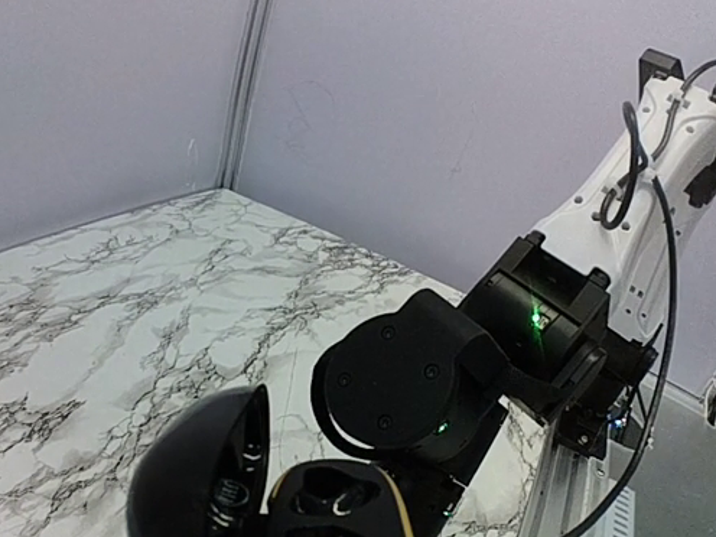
### Could you check which is nearer to the camera, the point at 439,124 or the point at 468,494?
point at 468,494

### Any idea how far the point at 534,429 is from the point at 300,526 in cm? Round it.
50

### The point at 80,130 or the point at 300,526: which one is nearer the camera?
point at 300,526

### From the camera's point of view, how much farther is the point at 347,2 than the point at 191,306 in cm? Round it.
23

### How far off is the point at 534,429 from whoever took this picture in cm? Round it.
51

### I want to know how far the point at 80,130 is from the point at 191,306. [cm] Round it.
34

